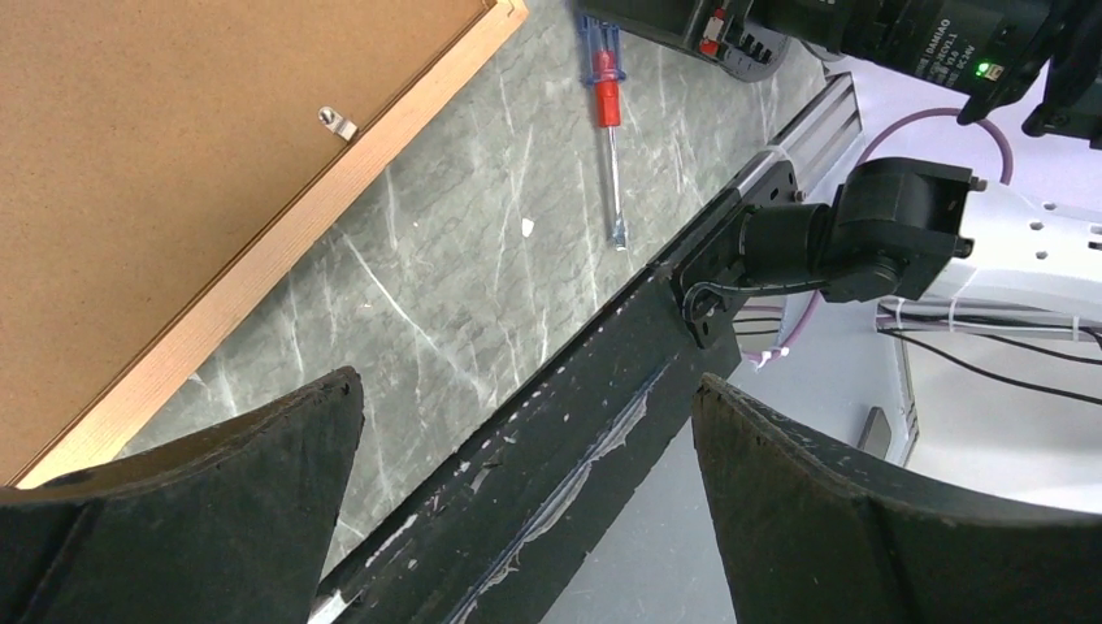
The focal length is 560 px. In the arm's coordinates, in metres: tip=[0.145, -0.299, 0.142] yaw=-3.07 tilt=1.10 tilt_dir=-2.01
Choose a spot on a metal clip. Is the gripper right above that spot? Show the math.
Metal clip: at (338, 124)
Where the gripper would land: (330, 354)
Offset right in the image: about -0.005 m
Offset up in the image: about 0.095 m
Image right, in the arm's axes = (cos(yaw), sin(yaw)) = (cos(-3.07), sin(-3.07)) = (-0.997, -0.072)
Image up, in the arm's axes = (-sin(yaw), cos(yaw)) = (0.072, -0.997)
Move = offset right * image right + offset up * image up = -0.005 * (-0.997, -0.072) + 0.095 * (0.072, -0.997) = (0.012, -0.094) m
New position = tip + move = (0.145, -0.299) + (0.012, -0.094) = (0.157, -0.393) m
Distance to move = sqrt(0.012^2 + (-0.094)^2) = 0.095 m
Lined up (within 0.02 m)? 0.095 >= 0.02, so no
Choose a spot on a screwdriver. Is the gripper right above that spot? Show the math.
Screwdriver: at (598, 31)
Where the gripper would land: (330, 354)
Offset right in the image: about 0.143 m
Offset up in the image: about 0.182 m
Image right, in the arm's axes = (cos(yaw), sin(yaw)) = (cos(-3.07), sin(-3.07)) = (-0.997, -0.072)
Image up, in the arm's axes = (-sin(yaw), cos(yaw)) = (0.072, -0.997)
Move = offset right * image right + offset up * image up = 0.143 * (-0.997, -0.072) + 0.182 * (0.072, -0.997) = (-0.129, -0.192) m
New position = tip + move = (0.145, -0.299) + (-0.129, -0.192) = (0.016, -0.491) m
Distance to move = sqrt((-0.129)^2 + (-0.192)^2) = 0.231 m
Lined up (within 0.02 m)? 0.231 >= 0.02, so no
